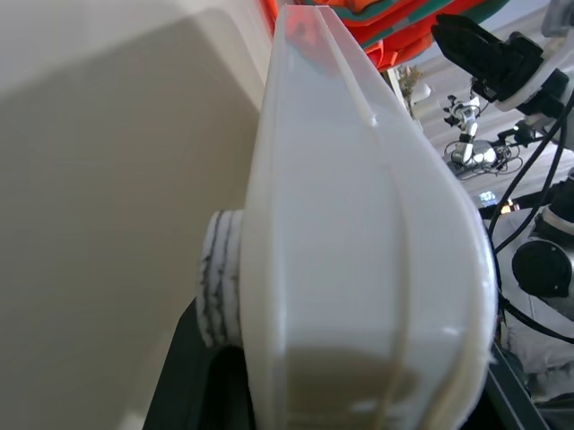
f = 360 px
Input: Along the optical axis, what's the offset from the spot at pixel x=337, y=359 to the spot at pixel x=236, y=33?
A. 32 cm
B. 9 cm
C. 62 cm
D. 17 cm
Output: D
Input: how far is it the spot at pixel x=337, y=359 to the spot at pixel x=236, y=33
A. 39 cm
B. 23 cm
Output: B
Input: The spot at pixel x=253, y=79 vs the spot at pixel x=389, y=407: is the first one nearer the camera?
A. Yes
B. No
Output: B
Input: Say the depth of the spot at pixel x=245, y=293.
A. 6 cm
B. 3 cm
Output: A
